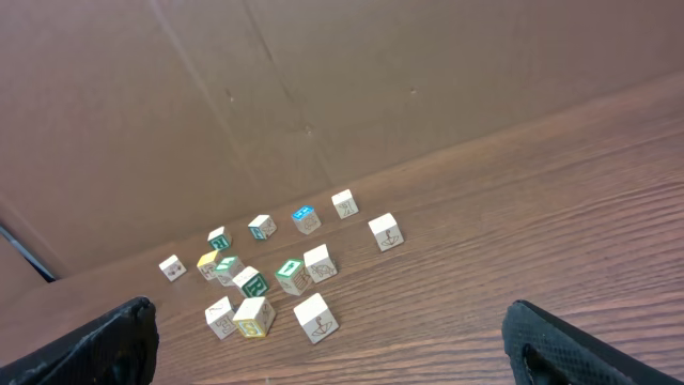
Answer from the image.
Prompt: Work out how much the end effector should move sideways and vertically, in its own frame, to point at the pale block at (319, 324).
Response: The gripper should go 0.8 in to the left and 7.2 in down.

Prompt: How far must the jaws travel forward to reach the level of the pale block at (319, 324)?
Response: The pale block at (319, 324): 7.0 in.

